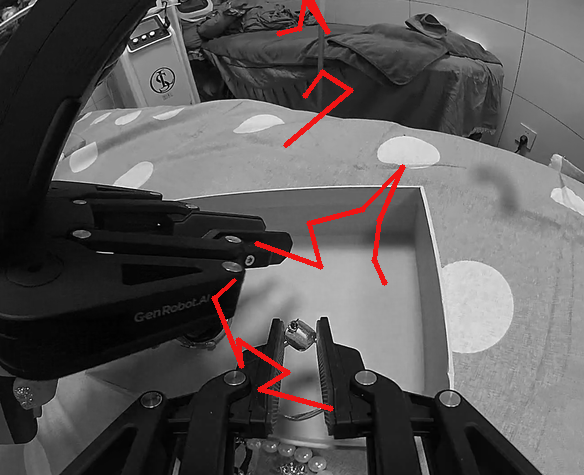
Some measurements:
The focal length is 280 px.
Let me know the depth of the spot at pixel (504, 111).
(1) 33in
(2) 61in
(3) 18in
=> 1
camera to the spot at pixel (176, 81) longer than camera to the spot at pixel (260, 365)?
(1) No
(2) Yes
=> 2
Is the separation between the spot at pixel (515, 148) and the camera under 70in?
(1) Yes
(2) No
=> 1
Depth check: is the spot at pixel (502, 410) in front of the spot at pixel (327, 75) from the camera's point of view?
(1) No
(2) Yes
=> 2
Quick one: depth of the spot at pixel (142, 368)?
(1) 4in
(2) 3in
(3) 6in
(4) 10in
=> 3
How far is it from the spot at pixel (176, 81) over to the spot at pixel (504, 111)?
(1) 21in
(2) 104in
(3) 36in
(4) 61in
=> 4
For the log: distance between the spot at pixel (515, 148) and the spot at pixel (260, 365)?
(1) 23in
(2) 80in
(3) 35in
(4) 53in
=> 4
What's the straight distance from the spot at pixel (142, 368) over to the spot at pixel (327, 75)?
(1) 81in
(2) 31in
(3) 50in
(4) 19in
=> 2
